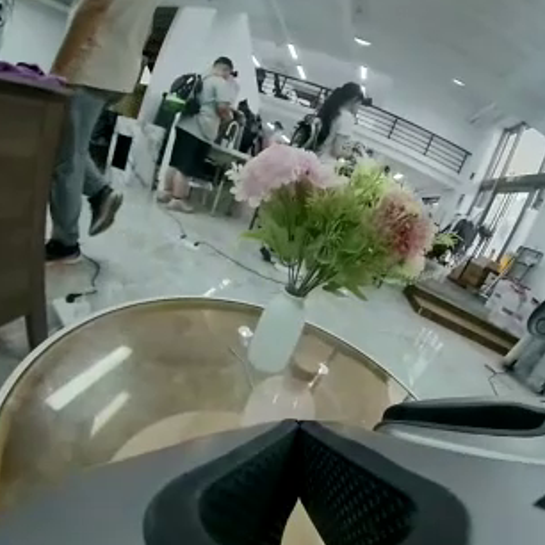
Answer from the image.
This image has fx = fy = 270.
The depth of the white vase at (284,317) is 346 millimeters.
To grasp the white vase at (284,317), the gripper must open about 60 millimeters.
